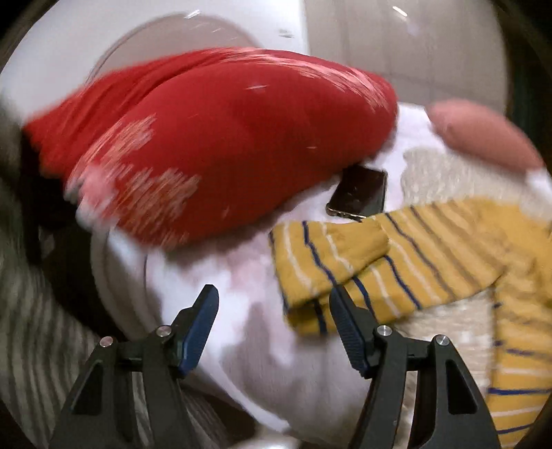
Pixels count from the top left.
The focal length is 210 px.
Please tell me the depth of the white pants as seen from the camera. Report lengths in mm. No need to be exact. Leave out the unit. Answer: not found
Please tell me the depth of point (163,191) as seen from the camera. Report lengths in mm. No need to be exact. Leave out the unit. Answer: 149
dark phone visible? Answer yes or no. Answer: yes
